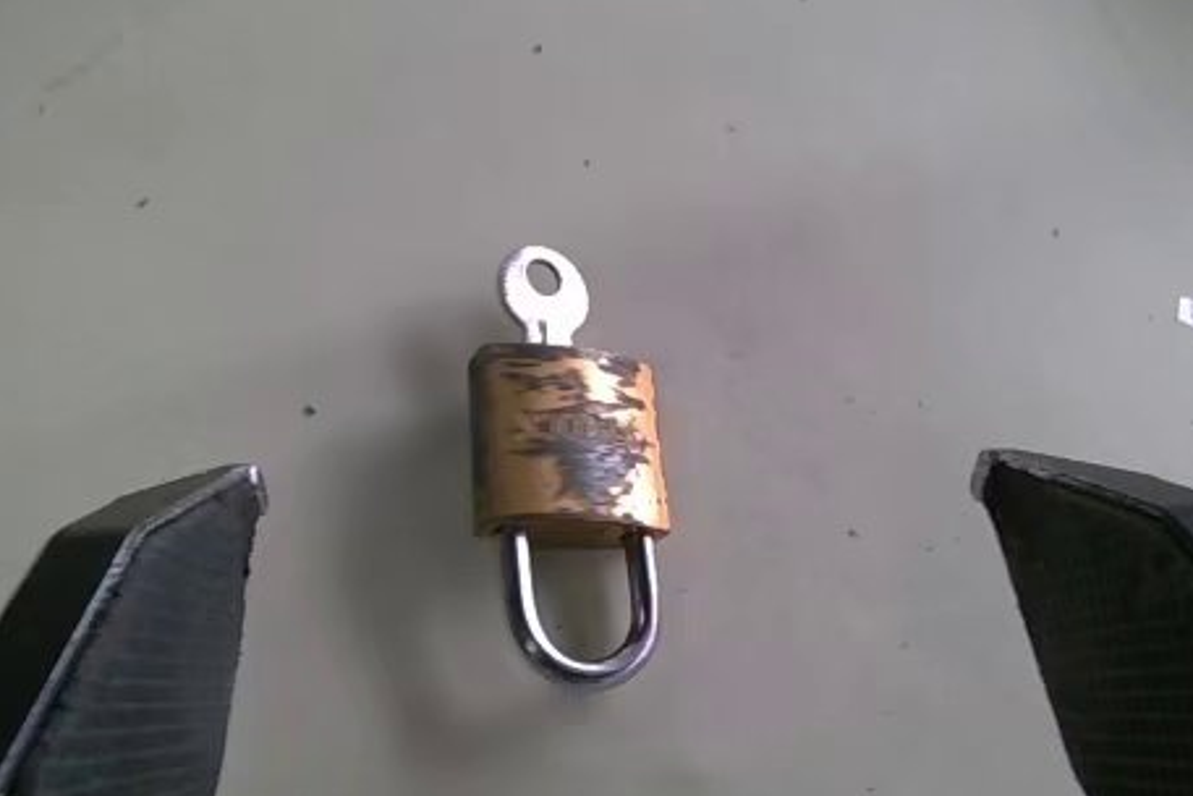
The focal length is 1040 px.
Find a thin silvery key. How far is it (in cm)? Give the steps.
Position in the image: (542, 291)
Edge pixels: (501, 297), (587, 297)
Size in pixels = 587 − 501 = 86 px
Physical size ≈ 1.2 cm
Distance from the camera = focal length × physical size ÷ size in pixels = 1040 × 1.2 ÷ 86 = 14.5 cm
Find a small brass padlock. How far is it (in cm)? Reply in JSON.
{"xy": [574, 449], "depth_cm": 12.1}
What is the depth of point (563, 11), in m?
0.158
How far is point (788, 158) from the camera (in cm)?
15.3
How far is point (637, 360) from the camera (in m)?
0.136
